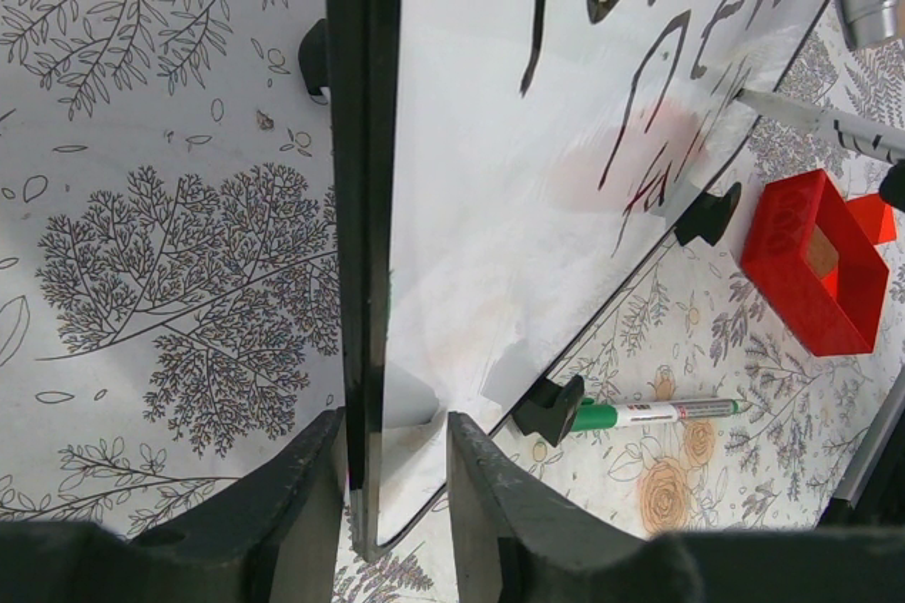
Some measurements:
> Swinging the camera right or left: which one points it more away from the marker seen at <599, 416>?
Left.
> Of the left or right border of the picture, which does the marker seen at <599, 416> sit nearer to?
Right.
